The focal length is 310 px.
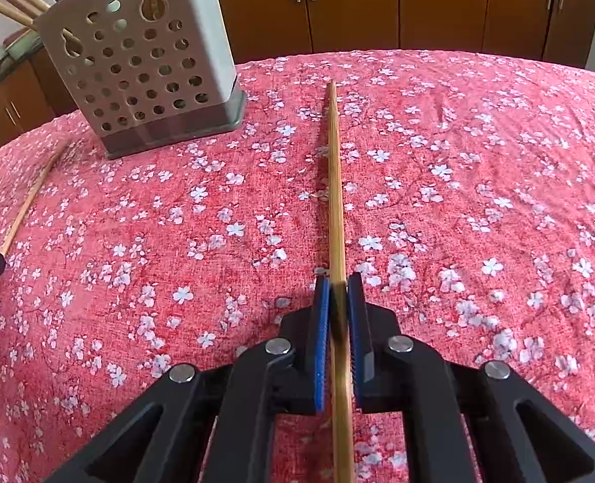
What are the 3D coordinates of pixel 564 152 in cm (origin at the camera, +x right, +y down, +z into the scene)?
(18.1, -5.7, 14.8)

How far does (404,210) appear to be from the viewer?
5.78 inches

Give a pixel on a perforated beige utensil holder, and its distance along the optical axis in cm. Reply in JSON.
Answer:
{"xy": [148, 50], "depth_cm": 15.4}

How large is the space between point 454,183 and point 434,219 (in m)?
0.03

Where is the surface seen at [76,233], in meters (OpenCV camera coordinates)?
(-0.159, -0.001, 0.182)

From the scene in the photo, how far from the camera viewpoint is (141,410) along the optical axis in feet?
0.20

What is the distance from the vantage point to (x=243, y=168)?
0.607 ft

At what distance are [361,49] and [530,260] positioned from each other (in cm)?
128.2

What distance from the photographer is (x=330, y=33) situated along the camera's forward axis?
1.05 m

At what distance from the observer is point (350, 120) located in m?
0.20

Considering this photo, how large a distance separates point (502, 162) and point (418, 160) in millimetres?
54

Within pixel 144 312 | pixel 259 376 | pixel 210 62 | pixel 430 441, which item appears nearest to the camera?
pixel 430 441

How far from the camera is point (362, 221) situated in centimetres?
14.8

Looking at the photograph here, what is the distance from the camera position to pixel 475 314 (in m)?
0.11

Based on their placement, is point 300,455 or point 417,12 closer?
point 300,455

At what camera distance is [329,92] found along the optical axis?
21.7 cm

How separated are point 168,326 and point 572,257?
0.20 metres

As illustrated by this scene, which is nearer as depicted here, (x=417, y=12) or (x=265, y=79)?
(x=265, y=79)
